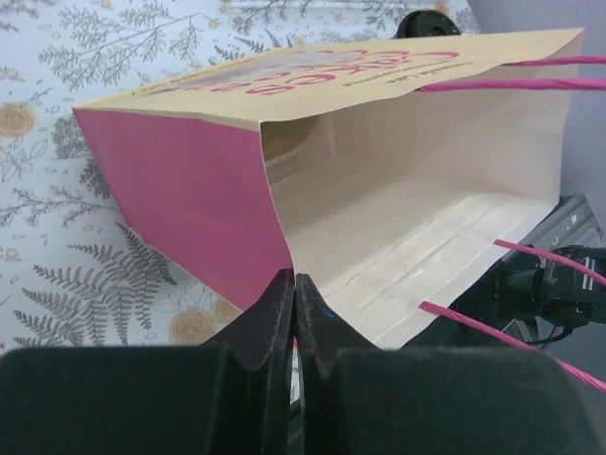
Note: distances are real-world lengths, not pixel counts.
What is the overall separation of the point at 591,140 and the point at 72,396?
0.807 meters

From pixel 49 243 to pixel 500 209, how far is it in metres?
0.351

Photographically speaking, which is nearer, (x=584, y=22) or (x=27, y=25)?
(x=27, y=25)

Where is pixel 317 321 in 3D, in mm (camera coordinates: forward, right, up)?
(93, 3, -22)

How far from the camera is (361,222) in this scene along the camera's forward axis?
262 millimetres

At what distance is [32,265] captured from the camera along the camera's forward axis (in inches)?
12.32

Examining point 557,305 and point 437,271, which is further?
point 557,305

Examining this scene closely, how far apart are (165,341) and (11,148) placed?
0.210m

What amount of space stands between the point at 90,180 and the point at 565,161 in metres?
0.743

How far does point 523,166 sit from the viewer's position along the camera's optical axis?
25.8 cm

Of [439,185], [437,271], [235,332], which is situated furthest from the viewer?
[439,185]

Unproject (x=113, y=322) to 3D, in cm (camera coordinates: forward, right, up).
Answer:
(33.1, -16.3, -8.2)

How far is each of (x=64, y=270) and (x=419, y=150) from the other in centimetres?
30.5

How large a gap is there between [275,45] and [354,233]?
315mm

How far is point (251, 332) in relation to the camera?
8.6 cm

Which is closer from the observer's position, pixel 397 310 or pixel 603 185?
pixel 397 310

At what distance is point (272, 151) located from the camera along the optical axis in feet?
1.214

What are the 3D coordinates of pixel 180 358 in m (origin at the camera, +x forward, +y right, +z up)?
(0.032, -0.010, -0.011)

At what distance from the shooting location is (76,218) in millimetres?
335

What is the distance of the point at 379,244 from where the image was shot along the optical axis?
23.7 centimetres

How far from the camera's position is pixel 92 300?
32.7 centimetres

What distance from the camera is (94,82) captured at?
1.197ft

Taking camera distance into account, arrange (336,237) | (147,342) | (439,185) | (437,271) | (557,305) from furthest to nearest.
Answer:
(557,305)
(147,342)
(439,185)
(336,237)
(437,271)
